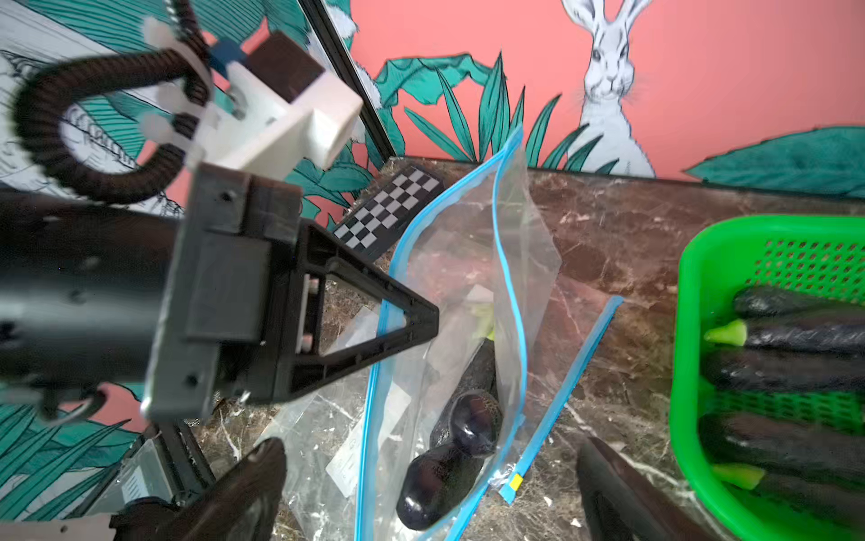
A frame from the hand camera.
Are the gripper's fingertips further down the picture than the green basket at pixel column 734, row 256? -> Yes.
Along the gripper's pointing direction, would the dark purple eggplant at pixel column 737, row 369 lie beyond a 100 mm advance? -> Yes.
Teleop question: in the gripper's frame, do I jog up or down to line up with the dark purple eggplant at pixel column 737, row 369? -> Down.
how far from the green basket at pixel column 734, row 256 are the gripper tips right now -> approx 382 mm
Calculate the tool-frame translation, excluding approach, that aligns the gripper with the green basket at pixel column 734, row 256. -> Right by 308 mm and down by 30 mm.
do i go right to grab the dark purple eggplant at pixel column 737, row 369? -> Yes.
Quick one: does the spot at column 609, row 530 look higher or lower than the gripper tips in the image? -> Lower.
